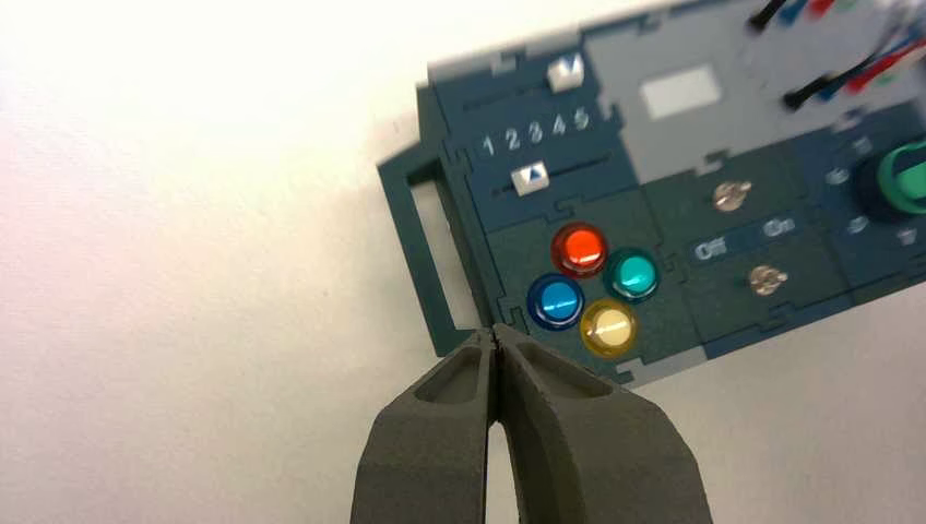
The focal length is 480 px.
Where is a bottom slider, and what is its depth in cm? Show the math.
Location: (532, 178)
Edge pixels: (514, 184), (547, 173)
Size in pixels = √((547 − 514)² + (184 − 173)²) = 35 px
Actual size ≈ 1.9 cm
Distance from the camera = focal length × actual size ÷ size in pixels = 480 × 1.9 ÷ 35 = 26.1 cm
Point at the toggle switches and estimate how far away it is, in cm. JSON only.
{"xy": [729, 195], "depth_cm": 28.3}
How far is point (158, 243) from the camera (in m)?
0.346
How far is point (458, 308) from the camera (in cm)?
33.7
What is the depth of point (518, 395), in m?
0.108
